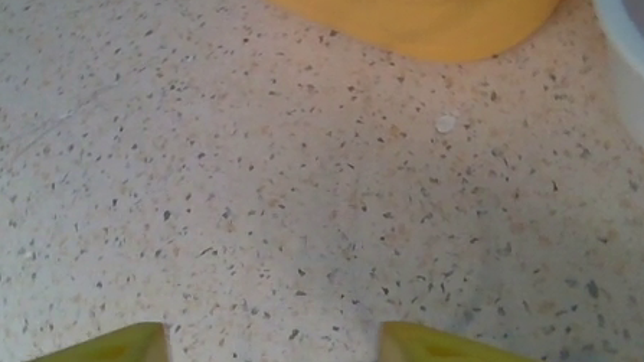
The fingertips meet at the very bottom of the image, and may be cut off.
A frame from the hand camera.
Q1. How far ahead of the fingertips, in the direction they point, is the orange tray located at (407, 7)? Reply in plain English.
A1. The approach-axis offset between the TCP and the orange tray located at (407, 7) is 101mm.

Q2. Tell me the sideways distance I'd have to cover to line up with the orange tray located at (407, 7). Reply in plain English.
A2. With respect to the gripper tips, the lateral displacement of the orange tray located at (407, 7) is 41mm right.

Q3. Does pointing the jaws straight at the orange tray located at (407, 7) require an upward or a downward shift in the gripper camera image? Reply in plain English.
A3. Going by the hand-eye camera, the hand must shift toward the orange tray located at (407, 7) up.

